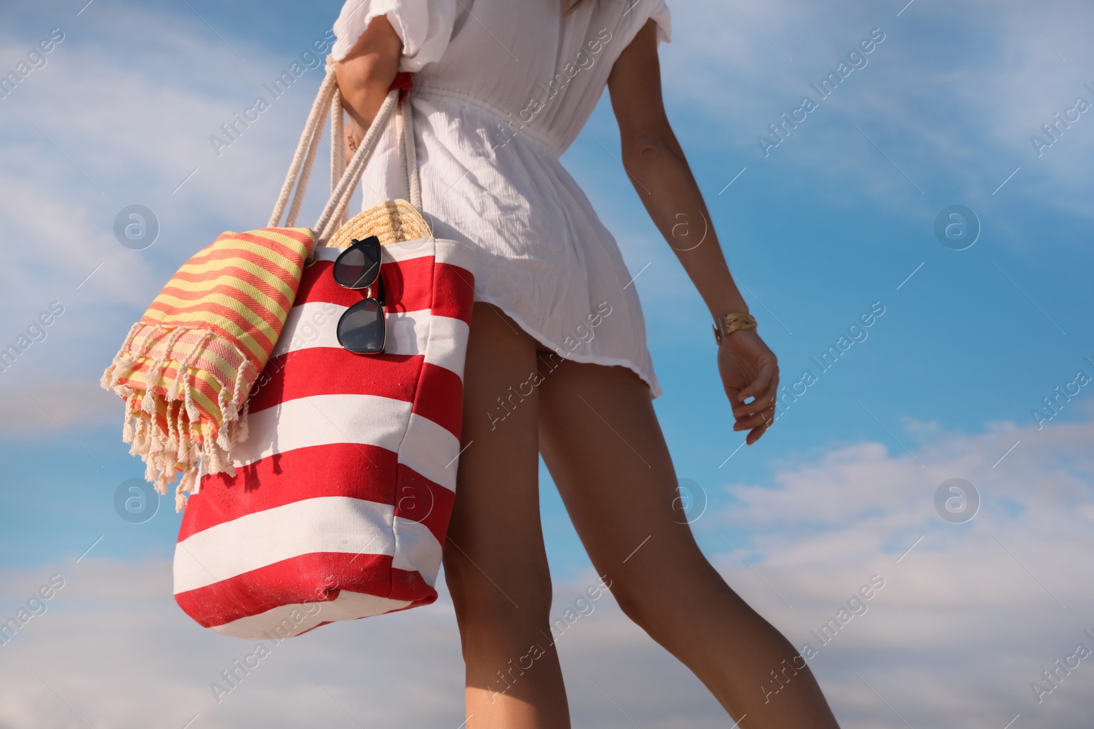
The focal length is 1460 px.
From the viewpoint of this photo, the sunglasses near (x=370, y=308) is 1591 millimetres away.
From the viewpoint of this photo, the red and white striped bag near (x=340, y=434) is 1534 millimetres away.
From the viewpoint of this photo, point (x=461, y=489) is 1595 millimetres away.
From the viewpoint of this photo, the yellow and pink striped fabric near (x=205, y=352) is 1625 millimetres away.
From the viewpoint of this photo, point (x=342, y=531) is 1492 millimetres away.
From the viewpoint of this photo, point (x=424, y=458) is 1534 millimetres away.
